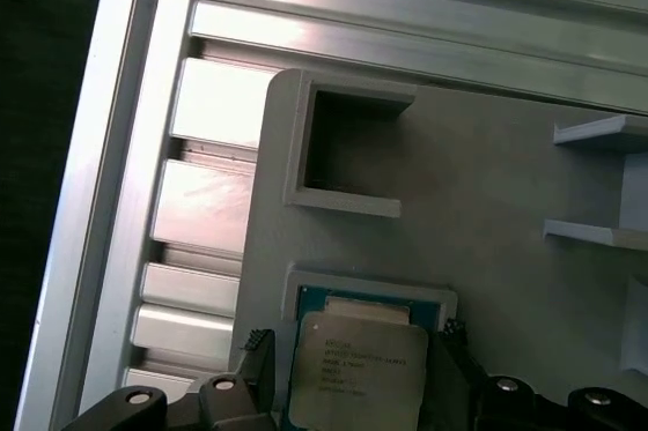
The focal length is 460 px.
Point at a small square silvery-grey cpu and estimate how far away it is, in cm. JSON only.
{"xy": [360, 368], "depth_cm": 14.8}
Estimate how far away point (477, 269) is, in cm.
16.6
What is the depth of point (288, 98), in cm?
16.9
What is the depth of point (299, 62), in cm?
17.8
